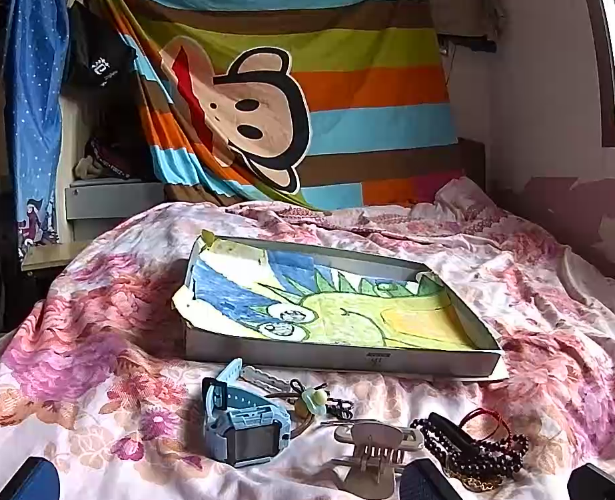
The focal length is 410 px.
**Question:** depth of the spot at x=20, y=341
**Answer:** Around 12.5 inches

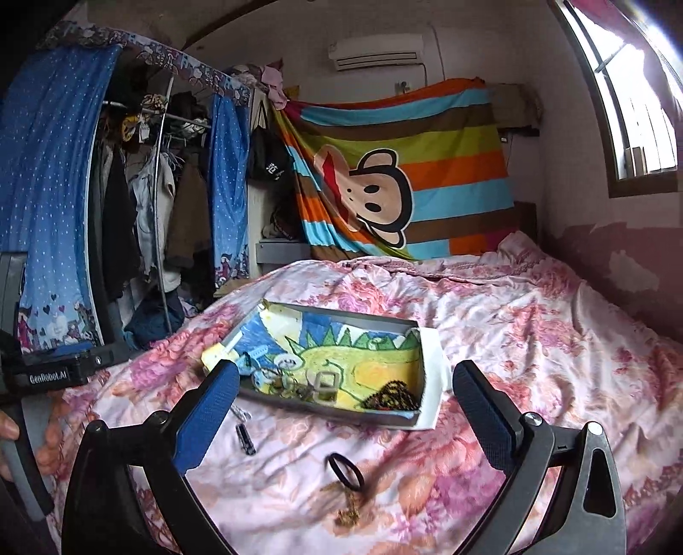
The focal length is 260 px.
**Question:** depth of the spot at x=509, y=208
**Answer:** Around 55.9 inches

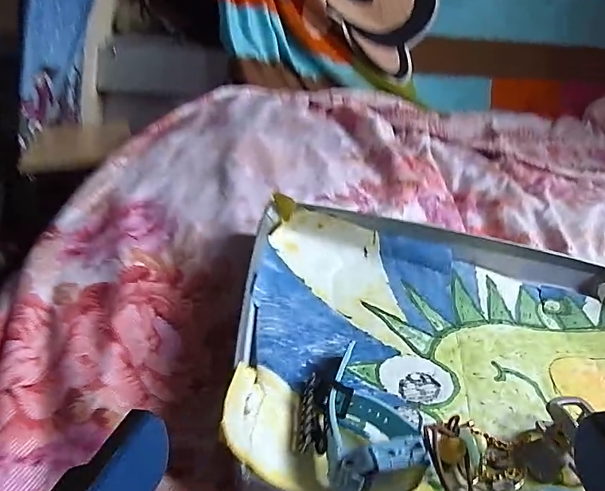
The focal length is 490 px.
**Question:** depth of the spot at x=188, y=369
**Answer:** Around 12.2 inches

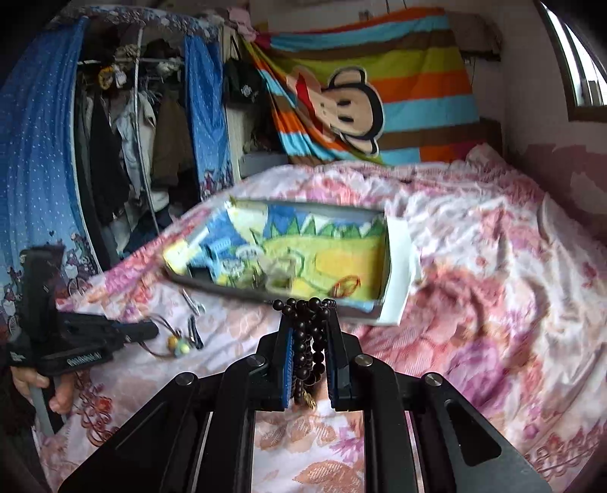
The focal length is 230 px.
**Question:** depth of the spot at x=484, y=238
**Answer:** Around 16.8 inches

